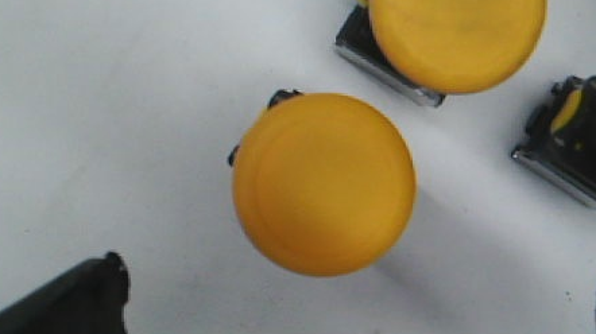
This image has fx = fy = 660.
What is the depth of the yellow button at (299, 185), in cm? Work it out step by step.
Real size ≈ 3.8 cm
Edges: (233, 185), (415, 185)
Size in pixels = 415 - 233 = 182 px
Distance from the camera = focal length · real size / size in pixels = 660 · 3.8 / 182 = 13.8 cm
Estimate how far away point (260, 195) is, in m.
0.134
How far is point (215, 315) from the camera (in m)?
0.208
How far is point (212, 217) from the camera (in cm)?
20.7
